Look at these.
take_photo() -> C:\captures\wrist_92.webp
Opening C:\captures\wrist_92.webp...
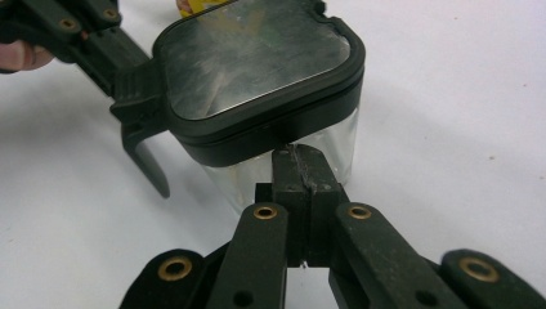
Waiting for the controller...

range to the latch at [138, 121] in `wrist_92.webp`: 12 cm.
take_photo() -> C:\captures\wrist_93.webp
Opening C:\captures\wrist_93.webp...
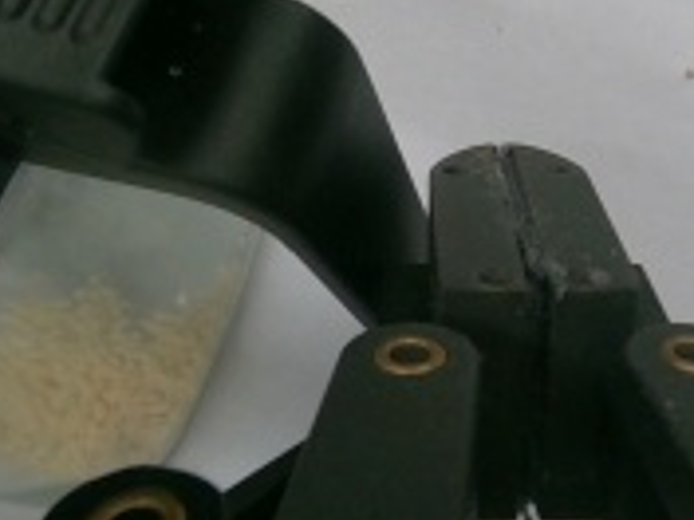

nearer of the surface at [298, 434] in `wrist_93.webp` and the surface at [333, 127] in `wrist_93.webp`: The surface at [333, 127] in `wrist_93.webp`.
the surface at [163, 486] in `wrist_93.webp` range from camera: 6 cm.
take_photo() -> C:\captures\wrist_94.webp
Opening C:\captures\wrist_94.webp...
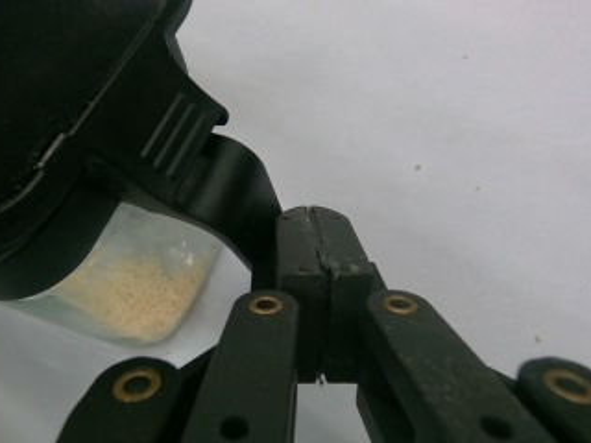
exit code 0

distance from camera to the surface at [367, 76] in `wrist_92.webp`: 21 cm.
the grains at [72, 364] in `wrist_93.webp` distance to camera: 14 cm.
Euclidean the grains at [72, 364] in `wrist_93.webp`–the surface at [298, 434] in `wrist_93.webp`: 4 cm.
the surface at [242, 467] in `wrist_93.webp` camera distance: 13 cm.
